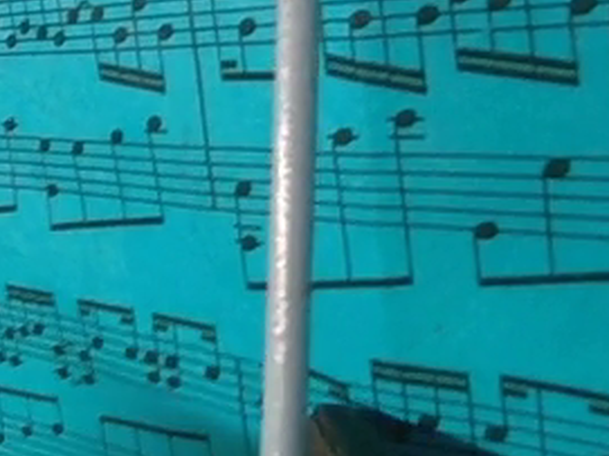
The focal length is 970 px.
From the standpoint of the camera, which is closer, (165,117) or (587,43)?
(587,43)

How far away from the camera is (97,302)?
11.2 cm

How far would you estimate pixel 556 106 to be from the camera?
0.245 ft

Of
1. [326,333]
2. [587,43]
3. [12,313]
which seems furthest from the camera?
[12,313]

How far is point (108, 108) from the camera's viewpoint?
0.101 metres

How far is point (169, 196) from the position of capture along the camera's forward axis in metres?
0.100

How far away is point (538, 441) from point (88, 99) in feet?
0.177

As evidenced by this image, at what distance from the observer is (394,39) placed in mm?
79

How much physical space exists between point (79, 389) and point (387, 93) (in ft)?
0.195

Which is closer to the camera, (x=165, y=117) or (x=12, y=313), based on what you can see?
(x=165, y=117)

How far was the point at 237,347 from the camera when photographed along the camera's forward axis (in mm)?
103

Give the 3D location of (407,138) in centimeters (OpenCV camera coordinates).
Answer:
(0.8, -0.7, 8.1)

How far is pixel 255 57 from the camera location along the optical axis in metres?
0.089

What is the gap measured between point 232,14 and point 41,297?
48 millimetres

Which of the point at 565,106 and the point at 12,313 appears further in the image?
the point at 12,313

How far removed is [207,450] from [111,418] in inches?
0.56

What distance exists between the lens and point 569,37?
0.238 feet

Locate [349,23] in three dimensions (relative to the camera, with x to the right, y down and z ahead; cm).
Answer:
(0.3, -1.7, 8.1)

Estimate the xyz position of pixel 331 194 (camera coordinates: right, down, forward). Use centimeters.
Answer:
(0.2, -0.3, 8.7)

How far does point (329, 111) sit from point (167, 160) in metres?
0.022

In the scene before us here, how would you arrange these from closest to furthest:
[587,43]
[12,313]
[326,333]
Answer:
1. [587,43]
2. [326,333]
3. [12,313]

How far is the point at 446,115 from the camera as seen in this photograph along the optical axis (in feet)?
0.259

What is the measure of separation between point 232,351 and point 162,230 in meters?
0.014
